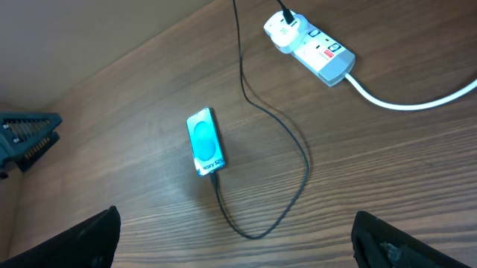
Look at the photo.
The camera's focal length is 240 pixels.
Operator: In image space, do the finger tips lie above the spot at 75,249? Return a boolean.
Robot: true
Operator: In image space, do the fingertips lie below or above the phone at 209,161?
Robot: below
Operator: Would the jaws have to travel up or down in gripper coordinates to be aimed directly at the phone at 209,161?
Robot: down
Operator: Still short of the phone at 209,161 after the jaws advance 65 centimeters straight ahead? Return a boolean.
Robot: false
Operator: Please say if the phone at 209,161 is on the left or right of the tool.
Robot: left
